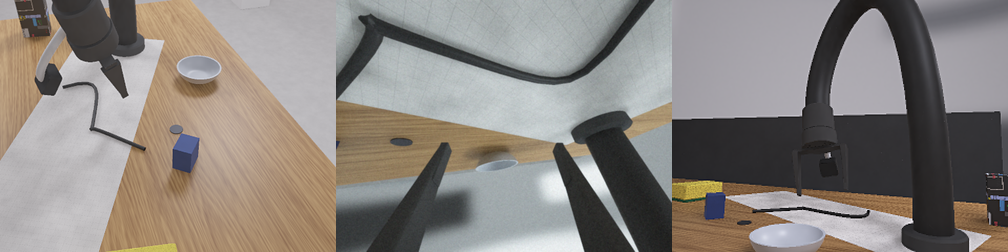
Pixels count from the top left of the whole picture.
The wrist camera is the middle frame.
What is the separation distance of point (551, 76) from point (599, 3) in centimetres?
5.0

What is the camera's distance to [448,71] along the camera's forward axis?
0.095 meters

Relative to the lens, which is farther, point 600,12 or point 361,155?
point 361,155

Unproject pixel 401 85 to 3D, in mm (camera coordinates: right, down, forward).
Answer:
(-77, -31, 99)

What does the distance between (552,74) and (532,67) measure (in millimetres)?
22

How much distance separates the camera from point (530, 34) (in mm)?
83

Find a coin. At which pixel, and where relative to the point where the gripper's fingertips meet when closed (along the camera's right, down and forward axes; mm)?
[401,141], offset (-132, 3, 60)

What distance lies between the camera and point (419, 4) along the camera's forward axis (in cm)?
6.2

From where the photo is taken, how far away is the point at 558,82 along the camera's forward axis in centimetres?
11.5

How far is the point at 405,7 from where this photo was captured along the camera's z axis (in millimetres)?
63

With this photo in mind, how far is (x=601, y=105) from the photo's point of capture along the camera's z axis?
7.07 inches

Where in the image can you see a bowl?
(496, 164)

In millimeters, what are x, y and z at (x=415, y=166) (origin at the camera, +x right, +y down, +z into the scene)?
(-183, 83, 269)

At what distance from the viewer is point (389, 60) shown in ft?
0.269

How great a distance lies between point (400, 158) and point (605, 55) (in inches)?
11.78

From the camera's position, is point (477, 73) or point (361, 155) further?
point (361, 155)

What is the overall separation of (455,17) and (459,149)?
7.83 inches

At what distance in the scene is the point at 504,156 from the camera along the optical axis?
24.9cm

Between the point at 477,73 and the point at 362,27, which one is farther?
the point at 477,73
